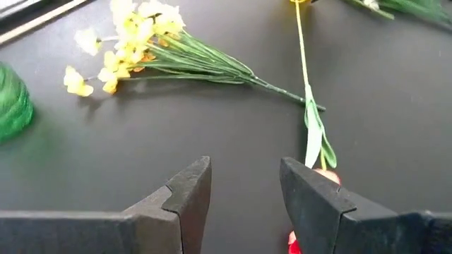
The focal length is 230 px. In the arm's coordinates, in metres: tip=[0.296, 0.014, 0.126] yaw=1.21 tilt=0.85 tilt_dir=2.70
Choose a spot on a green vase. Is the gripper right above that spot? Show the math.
Green vase: at (16, 106)
Going straight down, the gripper lands at: (225, 212)
Gap right in the picture ≈ -0.214 m
Gap up in the picture ≈ 0.092 m
Picture right, in the arm's axes = (cos(yaw), sin(yaw)) = (cos(1.21), sin(1.21)) = (0.353, 0.936)
Picture up, in the arm's axes = (-sin(yaw), cos(yaw)) = (-0.936, 0.353)
Move = gap right × picture right + gap up × picture up = -0.214 × (0.353, 0.936) + 0.092 × (-0.936, 0.353) = (-0.162, -0.168) m
New position = tip + move = (0.296, 0.014) + (-0.162, -0.168) = (0.134, -0.154) m
Length of the move = √((-0.162)² + (-0.168)²) = 0.233 m
Lined up (within 0.02 m)? 0.233 ≥ 0.02, so no
